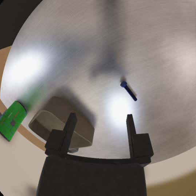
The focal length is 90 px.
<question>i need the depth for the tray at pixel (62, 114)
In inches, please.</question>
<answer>6.3 in</answer>
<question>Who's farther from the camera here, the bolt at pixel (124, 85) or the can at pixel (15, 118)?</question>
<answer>the can</answer>
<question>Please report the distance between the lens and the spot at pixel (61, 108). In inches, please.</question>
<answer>6.4 in</answer>
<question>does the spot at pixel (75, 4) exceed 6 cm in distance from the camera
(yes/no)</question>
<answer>yes</answer>
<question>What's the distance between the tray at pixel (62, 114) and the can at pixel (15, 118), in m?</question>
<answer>0.185 m</answer>
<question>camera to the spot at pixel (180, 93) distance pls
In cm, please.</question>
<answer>12.4 cm</answer>
